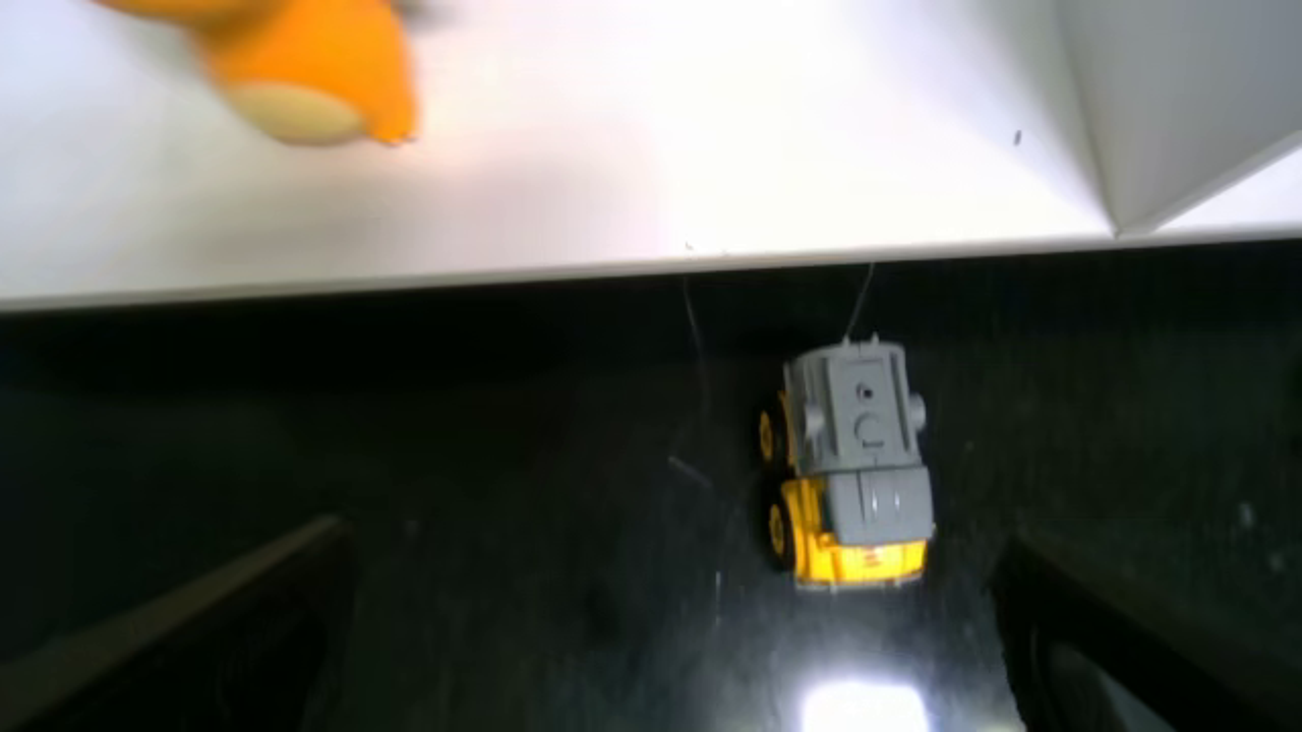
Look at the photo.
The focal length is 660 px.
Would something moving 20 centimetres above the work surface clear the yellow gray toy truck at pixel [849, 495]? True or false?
True.
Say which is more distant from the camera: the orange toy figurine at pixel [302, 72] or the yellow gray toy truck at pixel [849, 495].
The yellow gray toy truck.
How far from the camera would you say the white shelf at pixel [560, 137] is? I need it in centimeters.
Roughly 25.1 centimetres.
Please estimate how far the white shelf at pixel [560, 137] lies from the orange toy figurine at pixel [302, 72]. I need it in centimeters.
Roughly 9.0 centimetres.
